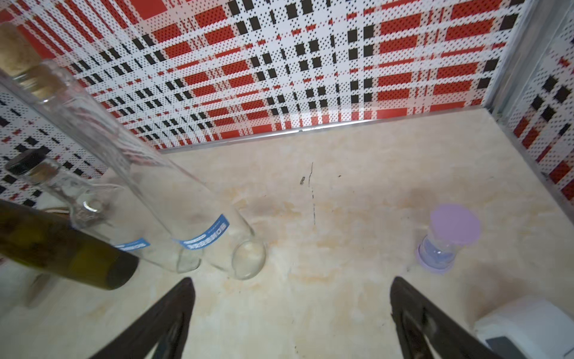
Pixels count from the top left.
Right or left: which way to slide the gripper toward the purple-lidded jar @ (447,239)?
For the purple-lidded jar @ (447,239), it's right.
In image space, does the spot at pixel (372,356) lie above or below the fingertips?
The spot at pixel (372,356) appears below the fingertips in the 2D image.
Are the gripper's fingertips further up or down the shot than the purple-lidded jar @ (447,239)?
The gripper's fingertips are further down in the shot.
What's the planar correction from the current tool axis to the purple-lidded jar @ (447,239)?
Go 0.166 m right and 0.062 m down.
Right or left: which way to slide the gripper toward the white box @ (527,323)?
For the white box @ (527,323), it's right.
